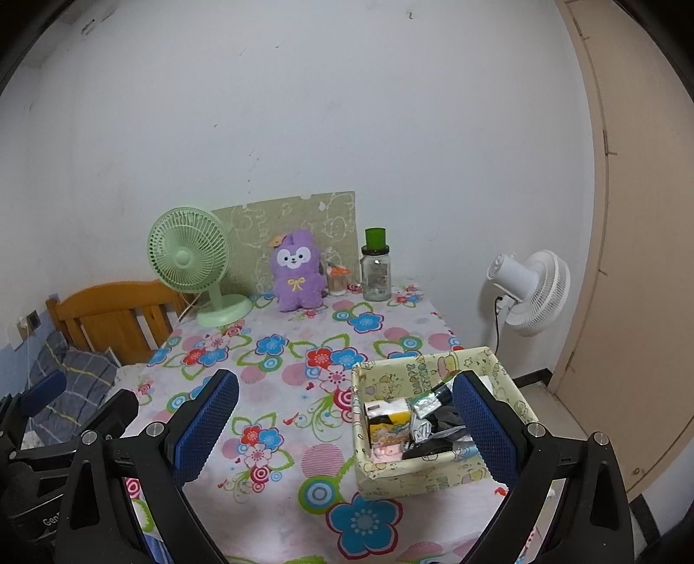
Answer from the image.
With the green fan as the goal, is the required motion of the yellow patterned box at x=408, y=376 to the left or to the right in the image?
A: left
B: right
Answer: A
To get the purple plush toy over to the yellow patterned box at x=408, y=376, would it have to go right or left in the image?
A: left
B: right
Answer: B
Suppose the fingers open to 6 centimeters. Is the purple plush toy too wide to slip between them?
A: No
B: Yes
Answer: B
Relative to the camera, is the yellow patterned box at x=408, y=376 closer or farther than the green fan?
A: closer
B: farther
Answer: A
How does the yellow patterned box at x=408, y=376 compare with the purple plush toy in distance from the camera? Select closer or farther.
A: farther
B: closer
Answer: B
